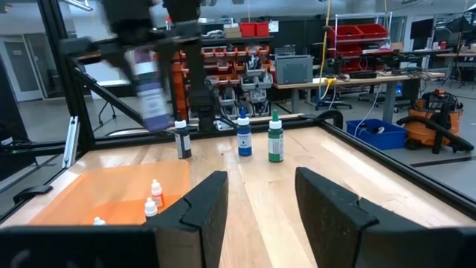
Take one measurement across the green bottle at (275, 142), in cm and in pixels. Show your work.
Physical size ≈ 11.6 cm
Edges: (274, 110), (276, 161)
Size in the image = √((276 - 274)² + (161 - 110)²) = 51 px
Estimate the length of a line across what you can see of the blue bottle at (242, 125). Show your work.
Physical size ≈ 12.0 cm
Edges: (242, 106), (244, 155)
Size in the image = √((244 - 242)² + (155 - 106)²) = 49 px
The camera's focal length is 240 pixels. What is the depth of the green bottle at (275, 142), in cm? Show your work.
Depth = focal length · physical size / size in the image = 240 · 11.6 / 51 = 54.6 cm
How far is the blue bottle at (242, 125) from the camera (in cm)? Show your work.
Depth = focal length · physical size / size in the image = 240 · 12.0 / 49 = 58.8 cm
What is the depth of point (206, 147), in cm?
66.7
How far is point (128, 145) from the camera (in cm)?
71.5
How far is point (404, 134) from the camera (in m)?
2.436
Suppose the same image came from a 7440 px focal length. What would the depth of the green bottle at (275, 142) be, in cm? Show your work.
Depth = focal length · physical size / size in the image = 7440 · 11.6 / 51 = 1692.2 cm
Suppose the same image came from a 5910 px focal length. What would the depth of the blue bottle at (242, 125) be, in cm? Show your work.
Depth = focal length · physical size / size in the image = 5910 · 12.0 / 49 = 1447.3 cm
